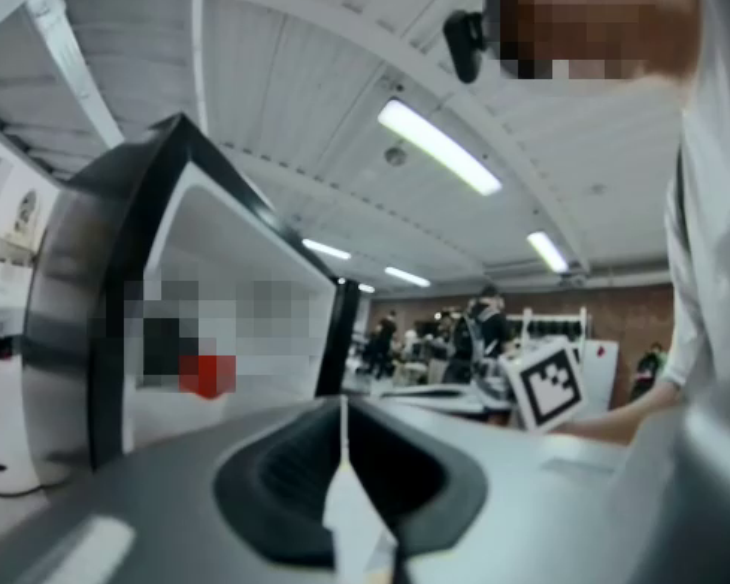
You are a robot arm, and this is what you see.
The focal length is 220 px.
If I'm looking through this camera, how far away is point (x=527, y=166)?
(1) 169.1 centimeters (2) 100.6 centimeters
1

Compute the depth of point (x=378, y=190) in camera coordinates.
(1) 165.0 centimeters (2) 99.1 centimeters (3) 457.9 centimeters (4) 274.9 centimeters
4

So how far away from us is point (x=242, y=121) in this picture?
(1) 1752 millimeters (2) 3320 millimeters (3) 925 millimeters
1

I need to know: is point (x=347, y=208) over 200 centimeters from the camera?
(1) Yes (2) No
1

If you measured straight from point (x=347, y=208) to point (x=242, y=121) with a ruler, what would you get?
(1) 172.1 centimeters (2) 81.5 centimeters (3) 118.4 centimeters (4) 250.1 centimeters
1

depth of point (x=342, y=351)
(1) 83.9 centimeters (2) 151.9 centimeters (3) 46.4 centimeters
3

